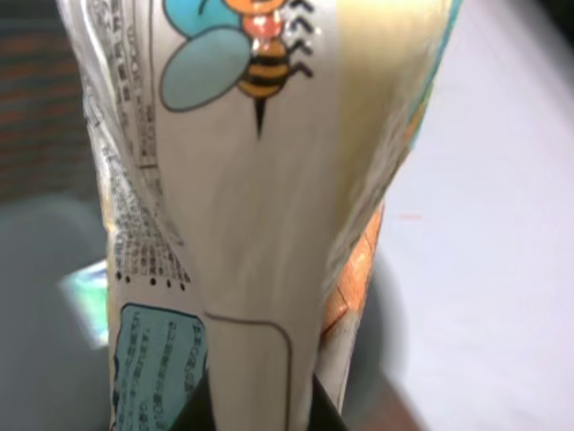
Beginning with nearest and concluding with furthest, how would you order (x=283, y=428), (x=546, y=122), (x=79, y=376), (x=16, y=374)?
1. (x=283, y=428)
2. (x=16, y=374)
3. (x=79, y=376)
4. (x=546, y=122)

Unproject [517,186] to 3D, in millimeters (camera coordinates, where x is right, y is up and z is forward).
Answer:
(244, 31, 486)

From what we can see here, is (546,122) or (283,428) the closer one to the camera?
(283,428)

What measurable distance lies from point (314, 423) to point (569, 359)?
55.9cm

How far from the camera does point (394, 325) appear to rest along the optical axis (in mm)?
631

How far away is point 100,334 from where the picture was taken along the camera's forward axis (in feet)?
1.278

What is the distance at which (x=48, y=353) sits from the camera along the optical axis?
14.60 inches

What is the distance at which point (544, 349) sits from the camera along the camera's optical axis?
0.523 metres

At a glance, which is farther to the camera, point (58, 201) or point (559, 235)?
point (559, 235)

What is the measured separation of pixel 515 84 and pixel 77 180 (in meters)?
0.447

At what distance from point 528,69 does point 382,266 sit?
0.944 feet

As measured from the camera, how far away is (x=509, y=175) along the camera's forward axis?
1.601 feet

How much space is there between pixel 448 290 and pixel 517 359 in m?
0.110

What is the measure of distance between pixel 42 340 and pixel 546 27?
54.8 cm

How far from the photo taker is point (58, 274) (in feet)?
1.319

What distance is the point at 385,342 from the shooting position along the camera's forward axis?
650mm

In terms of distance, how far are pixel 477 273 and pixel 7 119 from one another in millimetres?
508

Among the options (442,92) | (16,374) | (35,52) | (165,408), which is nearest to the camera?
(165,408)

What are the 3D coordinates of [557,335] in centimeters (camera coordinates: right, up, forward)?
(29.9, -13.4, 51.0)

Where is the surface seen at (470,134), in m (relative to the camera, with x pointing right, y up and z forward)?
(0.199, 0.088, 0.497)

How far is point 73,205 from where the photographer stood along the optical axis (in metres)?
0.434

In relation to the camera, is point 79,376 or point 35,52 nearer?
point 35,52

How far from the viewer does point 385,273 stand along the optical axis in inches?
24.12
